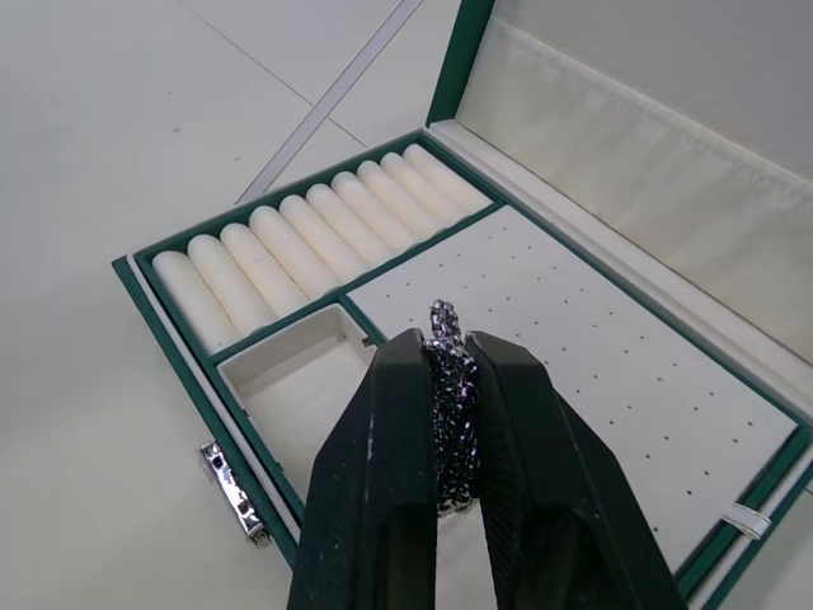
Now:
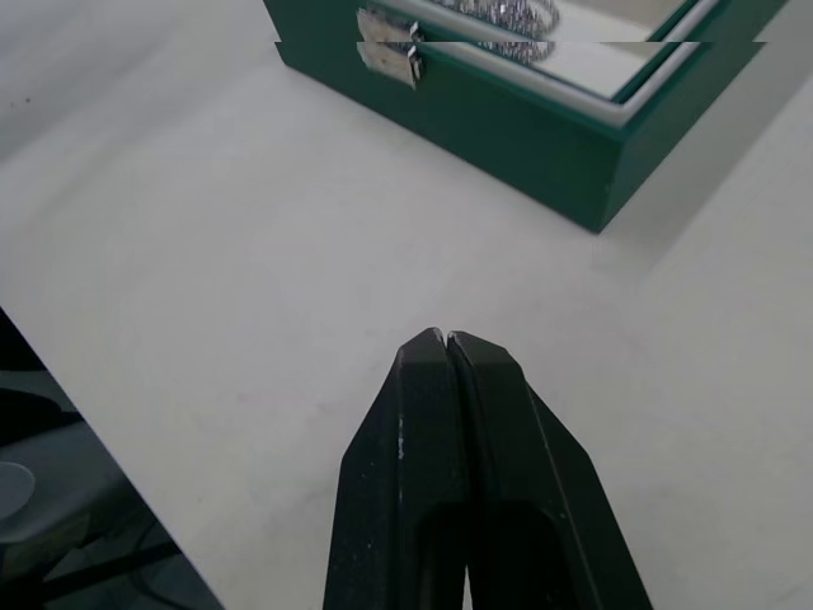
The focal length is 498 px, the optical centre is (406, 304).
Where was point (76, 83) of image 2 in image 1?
out of view
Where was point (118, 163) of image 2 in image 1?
out of view
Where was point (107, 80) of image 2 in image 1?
out of view
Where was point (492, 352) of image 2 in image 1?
on the gripper
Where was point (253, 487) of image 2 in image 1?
out of view
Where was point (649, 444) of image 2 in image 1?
out of view
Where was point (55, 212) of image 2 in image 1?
out of view
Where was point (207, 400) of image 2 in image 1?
out of view
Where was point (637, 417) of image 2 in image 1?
out of view
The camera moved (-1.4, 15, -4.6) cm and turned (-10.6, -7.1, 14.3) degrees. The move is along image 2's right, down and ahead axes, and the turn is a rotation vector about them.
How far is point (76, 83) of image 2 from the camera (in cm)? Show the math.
In image 1: out of view, so can't triangulate
Depth by eye ≈ 33.7 cm
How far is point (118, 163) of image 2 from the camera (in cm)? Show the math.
In image 1: out of view, so can't triangulate
Depth by eye ≈ 28.8 cm
